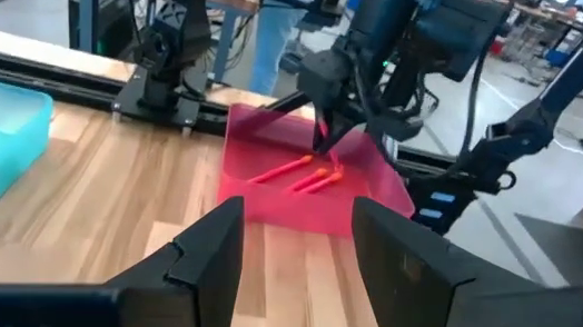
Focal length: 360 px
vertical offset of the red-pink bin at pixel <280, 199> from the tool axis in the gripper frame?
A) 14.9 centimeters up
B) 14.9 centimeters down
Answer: B
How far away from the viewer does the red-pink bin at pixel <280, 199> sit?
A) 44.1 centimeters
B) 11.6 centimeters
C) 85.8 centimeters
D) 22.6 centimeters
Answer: A
